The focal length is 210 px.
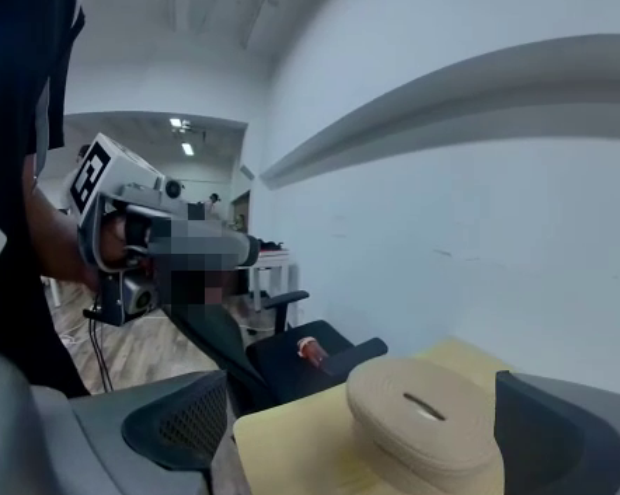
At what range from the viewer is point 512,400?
0.173 ft

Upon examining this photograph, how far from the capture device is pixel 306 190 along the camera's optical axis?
1.487m

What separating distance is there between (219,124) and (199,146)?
192.4 cm

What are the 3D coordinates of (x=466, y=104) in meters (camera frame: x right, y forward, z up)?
(0.435, 0.465, 0.449)

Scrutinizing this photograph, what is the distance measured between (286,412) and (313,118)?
121.3 centimetres

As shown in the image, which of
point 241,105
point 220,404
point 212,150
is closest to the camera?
point 220,404

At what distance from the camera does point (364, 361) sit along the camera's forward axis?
582 millimetres

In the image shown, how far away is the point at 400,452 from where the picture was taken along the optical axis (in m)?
0.158

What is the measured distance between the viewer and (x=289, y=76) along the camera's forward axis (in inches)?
60.79

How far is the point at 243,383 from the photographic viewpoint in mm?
525

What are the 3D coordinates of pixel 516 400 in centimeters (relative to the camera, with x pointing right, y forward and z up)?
(8.7, 5.0, -6.7)

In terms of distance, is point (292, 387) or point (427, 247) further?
point (292, 387)

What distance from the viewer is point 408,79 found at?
484 mm

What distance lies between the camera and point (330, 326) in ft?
3.626

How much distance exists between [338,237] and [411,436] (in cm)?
97.2

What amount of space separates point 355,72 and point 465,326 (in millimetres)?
1012

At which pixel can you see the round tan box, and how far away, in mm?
(422,422), 180 mm

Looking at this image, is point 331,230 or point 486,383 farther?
point 331,230
